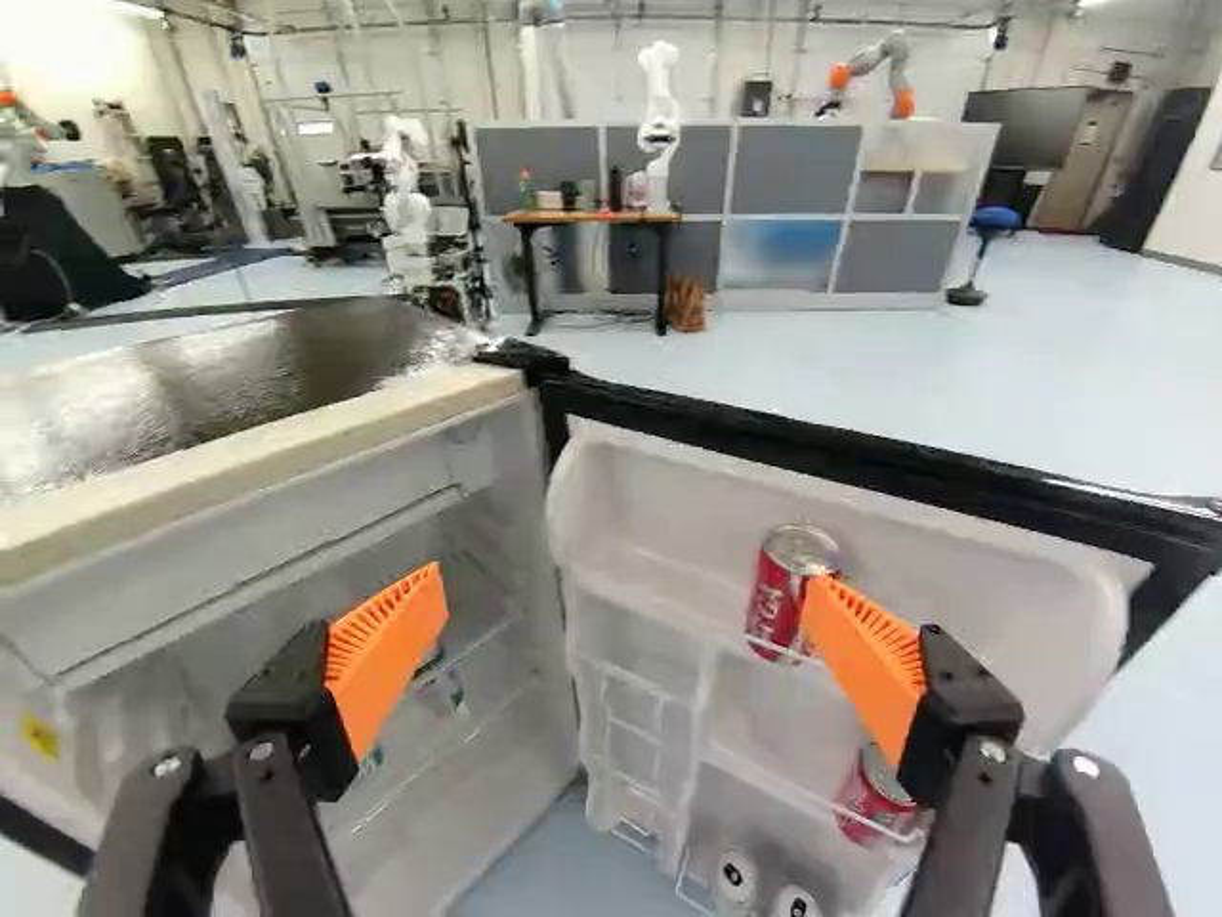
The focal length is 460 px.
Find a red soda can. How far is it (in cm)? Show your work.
Location: (795, 553)
Edge pixels: (770, 641), (811, 525)
Apparent size = √((811 − 770)² + (641 − 525)²) = 123 px
Actual size ≈ 9.2 cm
Distance from the camera = focal length × actual size ÷ apparent size = 460 × 9.2 ÷ 123 = 34.4 cm
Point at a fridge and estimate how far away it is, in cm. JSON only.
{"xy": [256, 472], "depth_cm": 29.4}
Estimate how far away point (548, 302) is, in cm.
352.1
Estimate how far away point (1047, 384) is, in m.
2.395
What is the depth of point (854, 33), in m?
6.187
